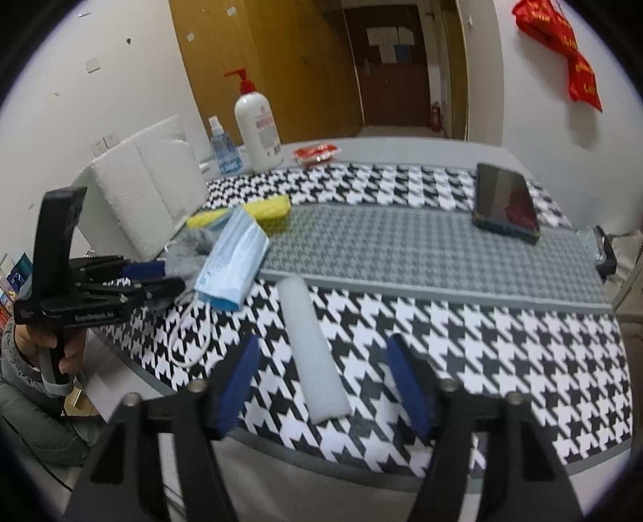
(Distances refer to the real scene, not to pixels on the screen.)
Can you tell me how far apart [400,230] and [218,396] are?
0.20 meters

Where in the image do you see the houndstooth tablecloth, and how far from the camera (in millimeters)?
(523, 341), 120 millimeters

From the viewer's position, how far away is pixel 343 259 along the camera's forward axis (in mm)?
208

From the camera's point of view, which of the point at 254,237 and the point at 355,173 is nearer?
the point at 254,237

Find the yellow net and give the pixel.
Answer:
[265, 209]

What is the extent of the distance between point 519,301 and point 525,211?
0.13 m

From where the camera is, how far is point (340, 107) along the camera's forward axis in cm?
232.3

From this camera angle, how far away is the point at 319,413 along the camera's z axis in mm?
117

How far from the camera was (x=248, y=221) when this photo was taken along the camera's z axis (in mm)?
214

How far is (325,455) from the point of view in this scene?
10.5cm

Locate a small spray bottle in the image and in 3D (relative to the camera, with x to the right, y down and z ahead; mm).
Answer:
[223,149], at (-199, -251, 424)

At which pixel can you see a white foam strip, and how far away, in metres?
(314, 341), 0.148 metres

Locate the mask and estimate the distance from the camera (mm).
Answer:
(233,257), 196 mm

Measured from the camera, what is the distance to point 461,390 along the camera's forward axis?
0.06 meters

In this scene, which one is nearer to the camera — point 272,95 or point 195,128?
point 272,95

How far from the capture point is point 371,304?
170 mm

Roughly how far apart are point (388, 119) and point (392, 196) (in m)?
3.75

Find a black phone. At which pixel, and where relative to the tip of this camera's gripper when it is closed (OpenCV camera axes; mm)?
(506, 201), offset (205, -117, 80)

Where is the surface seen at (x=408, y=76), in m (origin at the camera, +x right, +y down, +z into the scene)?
(1.230, -2.800, 2.493)

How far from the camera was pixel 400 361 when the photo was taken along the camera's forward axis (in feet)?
0.30

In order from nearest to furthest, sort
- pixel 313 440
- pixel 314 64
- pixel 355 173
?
1. pixel 313 440
2. pixel 355 173
3. pixel 314 64

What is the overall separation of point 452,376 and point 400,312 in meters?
0.06

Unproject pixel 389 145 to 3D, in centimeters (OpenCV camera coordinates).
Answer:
(12.3, -23.4, 39.8)
